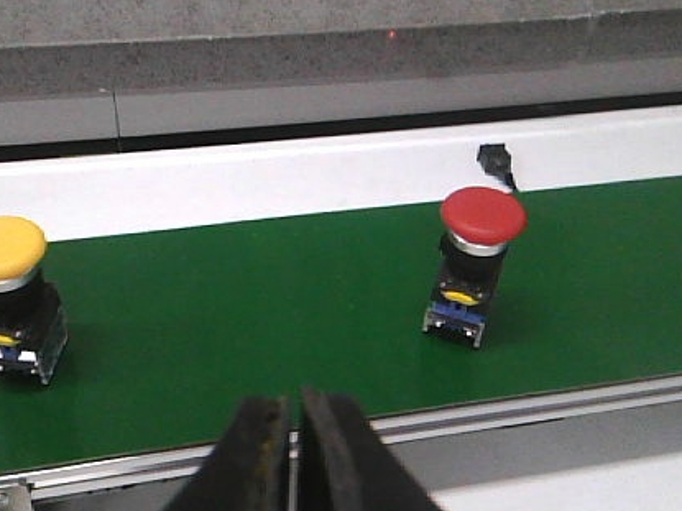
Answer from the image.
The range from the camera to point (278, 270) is 44.2 centimeters.
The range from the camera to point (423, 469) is 43.8 centimeters.
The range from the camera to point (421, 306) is 42.8 centimeters.
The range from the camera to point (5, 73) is 55.8 centimeters.
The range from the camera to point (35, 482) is 34.1 centimeters.
